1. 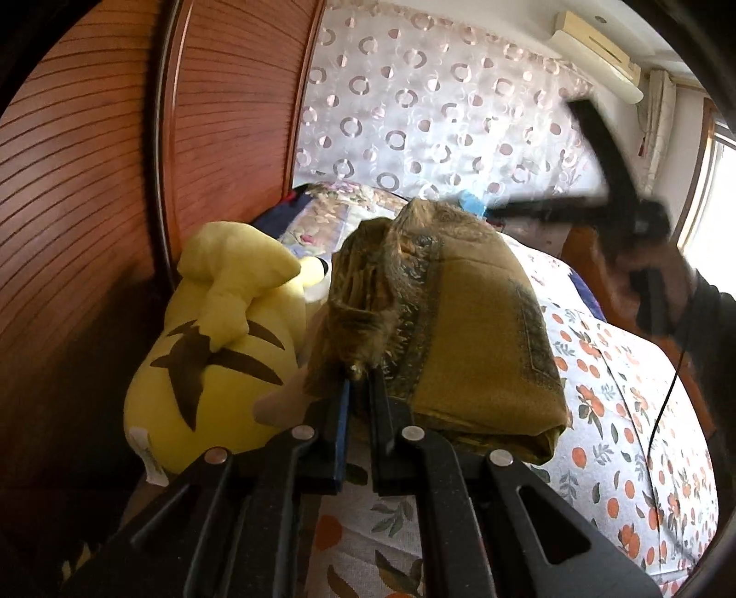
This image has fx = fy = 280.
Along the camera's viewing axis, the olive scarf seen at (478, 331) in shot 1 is 0.156 meters out.
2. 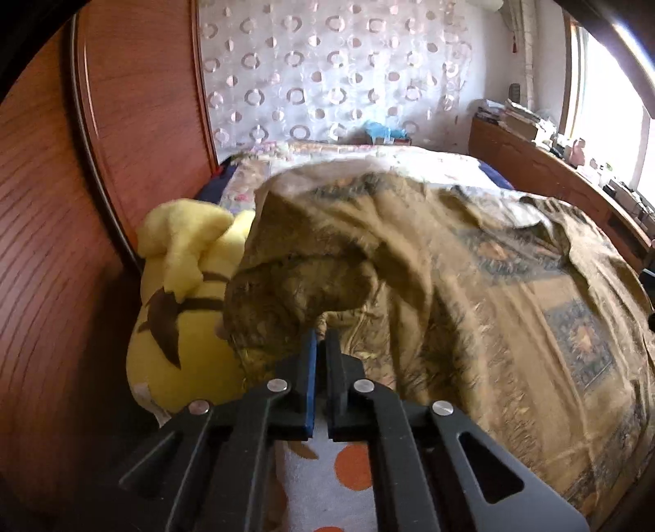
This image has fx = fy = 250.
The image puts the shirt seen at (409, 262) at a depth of 0.165 meters.
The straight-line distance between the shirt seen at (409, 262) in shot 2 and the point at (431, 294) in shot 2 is 0.027 meters.
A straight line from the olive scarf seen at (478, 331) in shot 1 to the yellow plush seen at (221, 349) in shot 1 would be 0.234 meters long.
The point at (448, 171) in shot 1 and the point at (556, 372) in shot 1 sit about 1.882 meters from each other.
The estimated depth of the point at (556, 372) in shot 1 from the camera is 0.139 meters.
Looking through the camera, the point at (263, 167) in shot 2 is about 0.951 meters away.
